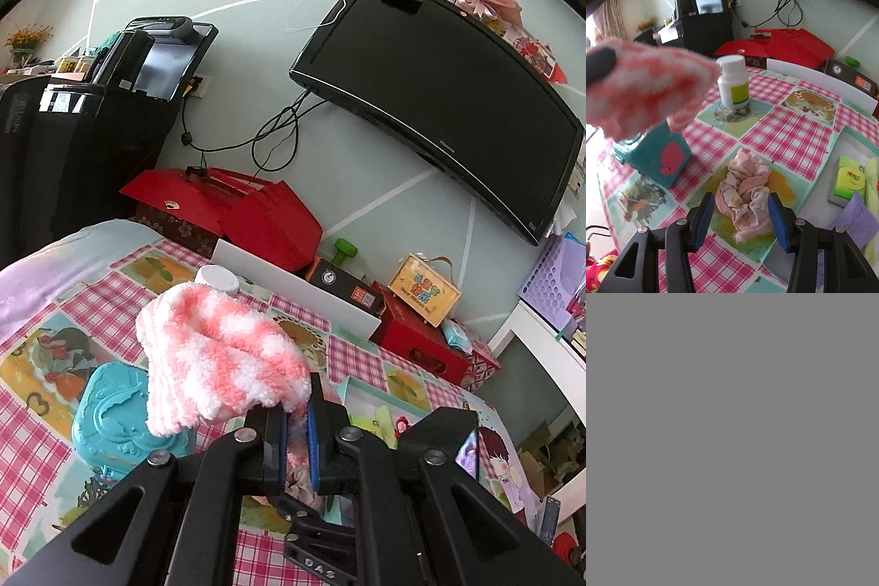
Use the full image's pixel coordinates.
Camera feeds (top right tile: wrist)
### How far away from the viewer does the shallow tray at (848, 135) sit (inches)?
About 6.6 inches.

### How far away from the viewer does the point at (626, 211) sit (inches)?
About 5.8 inches.

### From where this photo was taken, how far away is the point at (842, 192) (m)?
About 0.107 metres.

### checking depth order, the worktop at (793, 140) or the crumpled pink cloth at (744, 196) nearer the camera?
The crumpled pink cloth.

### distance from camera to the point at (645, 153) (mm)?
About 118 millimetres.

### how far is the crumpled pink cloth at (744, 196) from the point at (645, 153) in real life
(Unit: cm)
About 11.1 centimetres.

